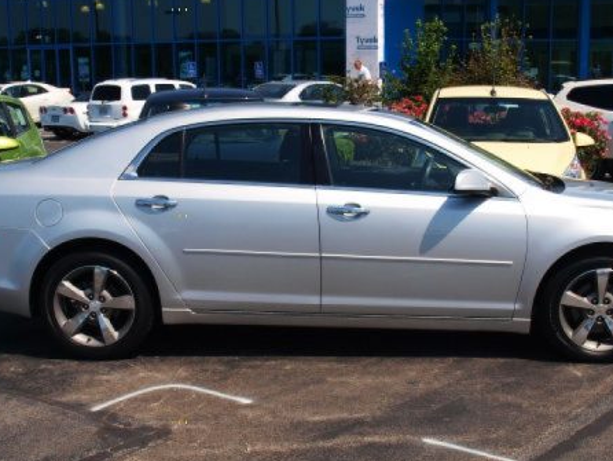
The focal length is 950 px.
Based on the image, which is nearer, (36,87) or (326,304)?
(326,304)

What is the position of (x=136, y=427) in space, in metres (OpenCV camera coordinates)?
(-0.86, 0.99, 4.82)

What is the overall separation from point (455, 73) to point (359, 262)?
926cm

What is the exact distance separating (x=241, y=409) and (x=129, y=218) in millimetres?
1466

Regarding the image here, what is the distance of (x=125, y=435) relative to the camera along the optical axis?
4708 millimetres

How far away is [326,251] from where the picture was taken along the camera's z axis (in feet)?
18.7

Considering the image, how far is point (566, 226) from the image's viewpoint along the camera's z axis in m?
5.69

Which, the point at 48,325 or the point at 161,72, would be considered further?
the point at 161,72

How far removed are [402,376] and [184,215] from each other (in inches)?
63.9

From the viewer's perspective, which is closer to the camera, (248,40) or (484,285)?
(484,285)

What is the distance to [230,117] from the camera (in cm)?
600

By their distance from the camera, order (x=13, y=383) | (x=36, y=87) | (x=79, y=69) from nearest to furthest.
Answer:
(x=13, y=383) → (x=36, y=87) → (x=79, y=69)

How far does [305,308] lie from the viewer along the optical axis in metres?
5.82

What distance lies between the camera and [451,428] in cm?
474

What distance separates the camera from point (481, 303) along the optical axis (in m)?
5.75

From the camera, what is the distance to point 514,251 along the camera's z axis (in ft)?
18.6

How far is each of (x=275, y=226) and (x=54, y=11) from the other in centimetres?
3326

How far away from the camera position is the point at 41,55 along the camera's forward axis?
37.4 metres

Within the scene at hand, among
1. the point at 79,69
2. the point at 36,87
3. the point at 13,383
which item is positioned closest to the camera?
the point at 13,383

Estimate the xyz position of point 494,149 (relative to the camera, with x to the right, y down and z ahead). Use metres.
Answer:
(1.85, -0.80, 9.41)

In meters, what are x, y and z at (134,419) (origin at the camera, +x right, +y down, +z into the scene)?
(-0.89, 0.97, 4.93)

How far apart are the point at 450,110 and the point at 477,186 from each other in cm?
467

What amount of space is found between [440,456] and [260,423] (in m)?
0.98
